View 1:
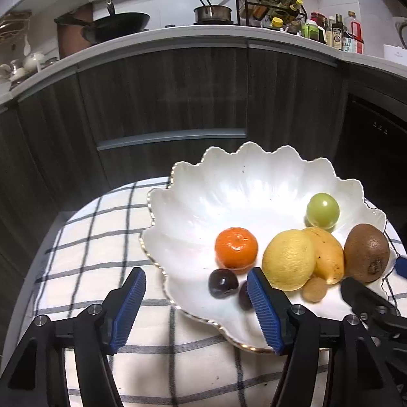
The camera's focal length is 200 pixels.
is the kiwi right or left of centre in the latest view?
right
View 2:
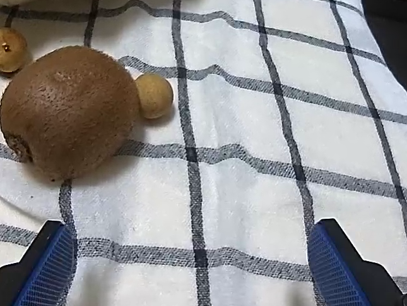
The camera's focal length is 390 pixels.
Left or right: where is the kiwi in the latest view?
left
